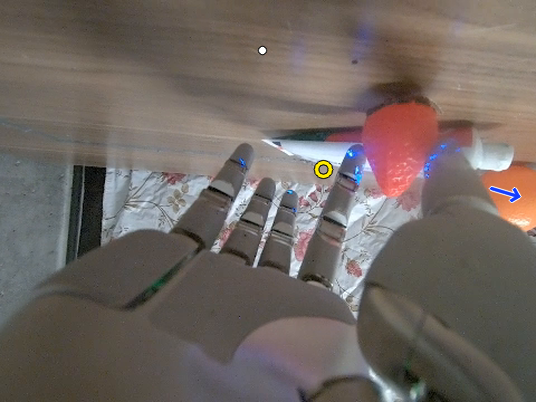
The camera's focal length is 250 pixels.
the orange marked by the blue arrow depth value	231 mm
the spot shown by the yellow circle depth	382 mm
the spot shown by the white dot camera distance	111 mm
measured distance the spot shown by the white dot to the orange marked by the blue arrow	296 mm
